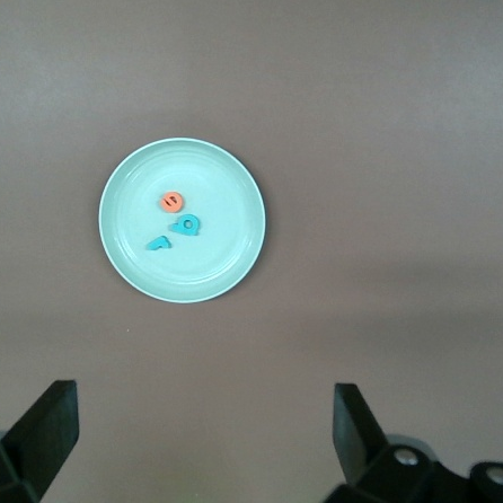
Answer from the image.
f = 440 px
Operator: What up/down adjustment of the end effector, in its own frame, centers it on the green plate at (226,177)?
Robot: up: 3.3 inches
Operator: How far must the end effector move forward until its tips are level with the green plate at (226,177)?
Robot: 14.8 inches
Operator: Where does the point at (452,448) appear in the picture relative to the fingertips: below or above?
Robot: below
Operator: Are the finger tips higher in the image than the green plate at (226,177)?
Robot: no
